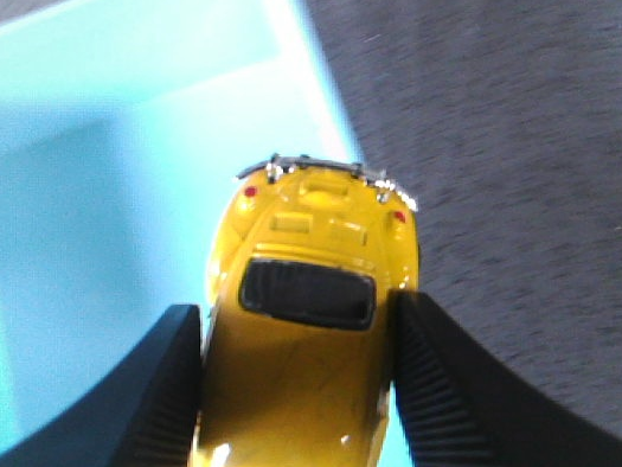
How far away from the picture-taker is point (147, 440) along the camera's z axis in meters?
0.081

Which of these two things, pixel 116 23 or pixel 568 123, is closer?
pixel 116 23

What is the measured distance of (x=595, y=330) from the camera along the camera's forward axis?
29.6cm

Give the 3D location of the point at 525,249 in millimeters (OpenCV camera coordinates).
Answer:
(112, 8, 306)

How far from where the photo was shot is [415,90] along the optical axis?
1.073 feet

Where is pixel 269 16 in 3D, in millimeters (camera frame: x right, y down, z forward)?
(-22, -116, 302)

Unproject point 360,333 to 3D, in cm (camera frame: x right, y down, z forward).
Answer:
(0.9, 1.8, 10.9)

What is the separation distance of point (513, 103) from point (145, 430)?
0.289 metres

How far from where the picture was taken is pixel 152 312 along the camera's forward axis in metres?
0.335

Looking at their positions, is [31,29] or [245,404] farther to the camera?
[31,29]

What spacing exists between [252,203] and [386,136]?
0.724 ft

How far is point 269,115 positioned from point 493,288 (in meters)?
0.157

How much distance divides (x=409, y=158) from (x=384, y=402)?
8.80 inches

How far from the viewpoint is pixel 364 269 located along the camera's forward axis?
11.2cm

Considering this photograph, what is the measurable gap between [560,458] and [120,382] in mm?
59

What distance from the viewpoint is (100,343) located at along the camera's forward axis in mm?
337

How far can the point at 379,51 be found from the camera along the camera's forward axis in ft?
1.094

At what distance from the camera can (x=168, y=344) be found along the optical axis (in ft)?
0.322

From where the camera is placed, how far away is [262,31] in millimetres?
314

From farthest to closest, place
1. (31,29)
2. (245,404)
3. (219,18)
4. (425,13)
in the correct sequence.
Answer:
1. (425,13)
2. (219,18)
3. (31,29)
4. (245,404)

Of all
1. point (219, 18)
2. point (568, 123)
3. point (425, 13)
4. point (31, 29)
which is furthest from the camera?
point (425, 13)

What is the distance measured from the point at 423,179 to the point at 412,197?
0.46 inches

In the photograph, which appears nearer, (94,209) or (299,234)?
(299,234)
